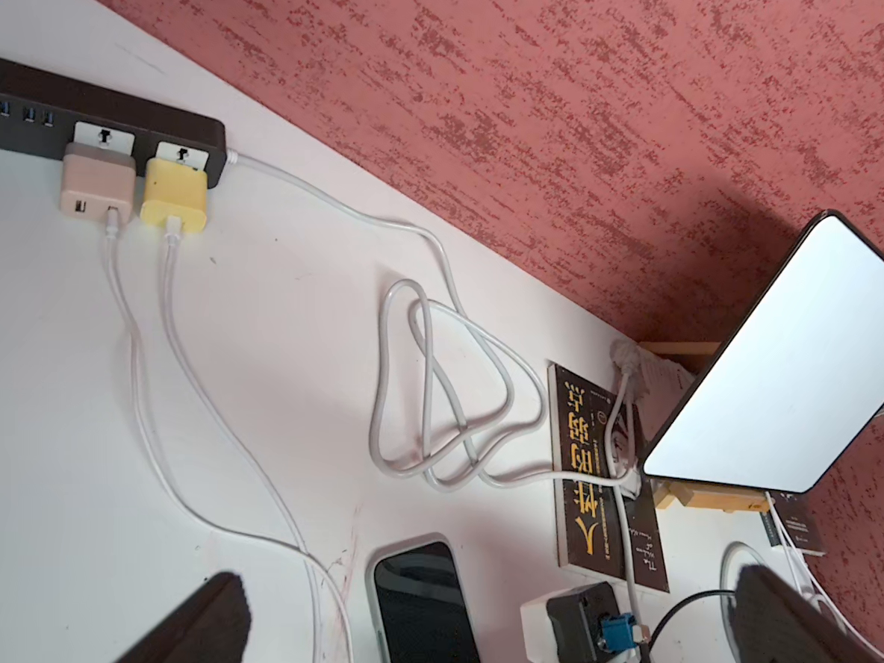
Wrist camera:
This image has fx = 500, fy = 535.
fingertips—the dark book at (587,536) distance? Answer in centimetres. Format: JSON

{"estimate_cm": 43.9}

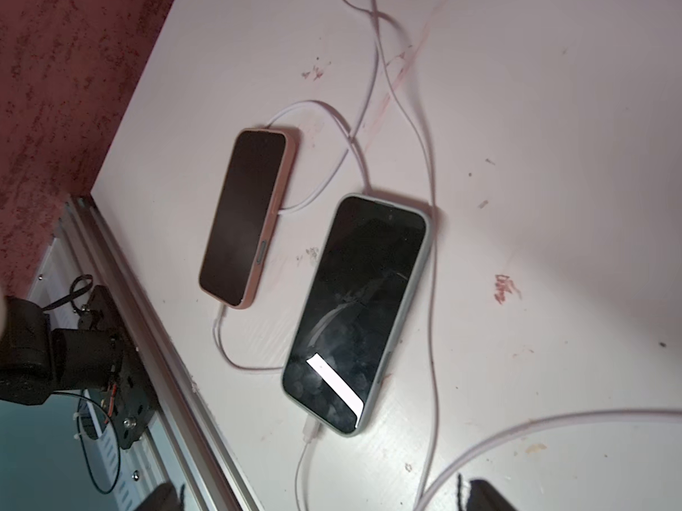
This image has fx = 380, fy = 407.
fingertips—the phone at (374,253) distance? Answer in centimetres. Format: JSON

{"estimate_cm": 18.5}

